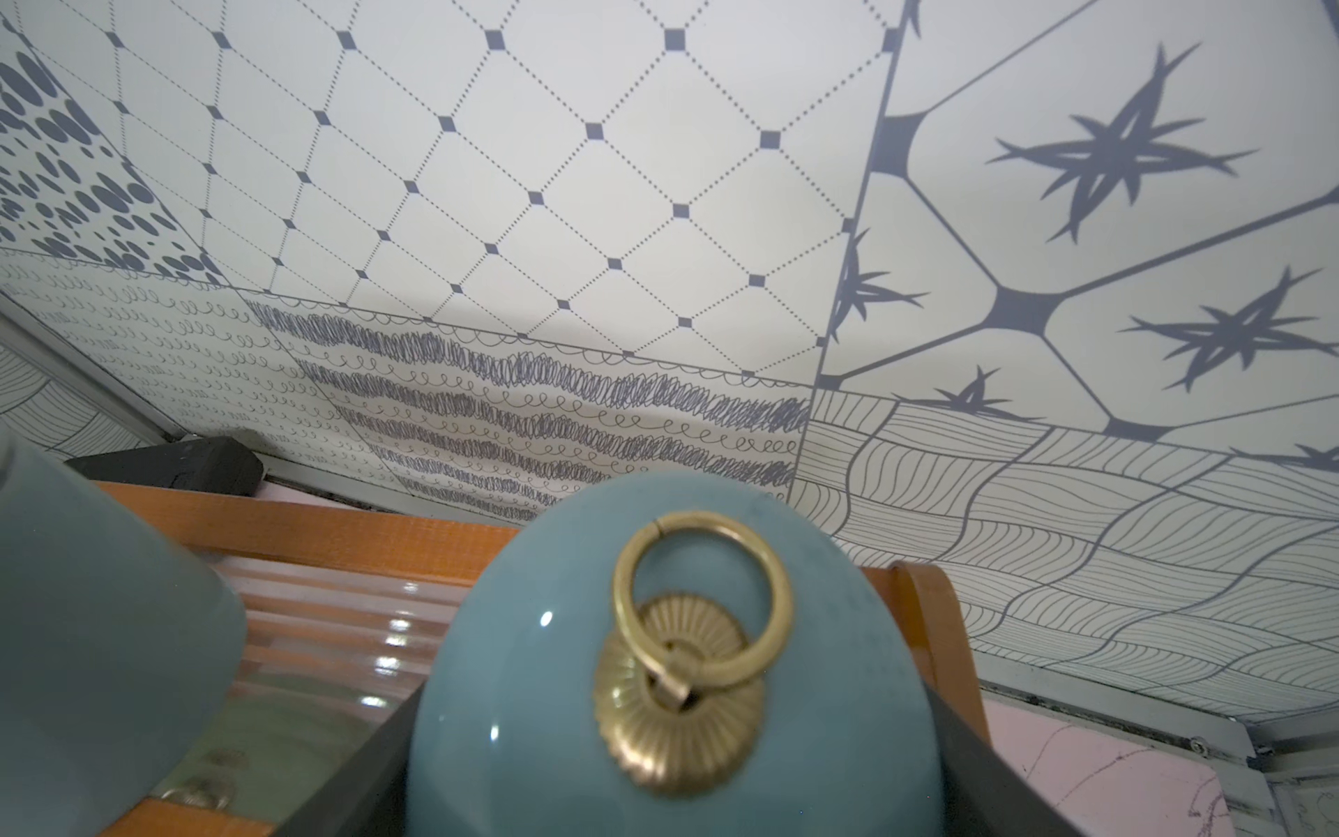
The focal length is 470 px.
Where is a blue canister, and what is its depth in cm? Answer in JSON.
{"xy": [523, 762], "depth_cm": 5.7}
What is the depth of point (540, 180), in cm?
20.5
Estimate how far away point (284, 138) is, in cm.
23.1
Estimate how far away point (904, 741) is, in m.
0.063
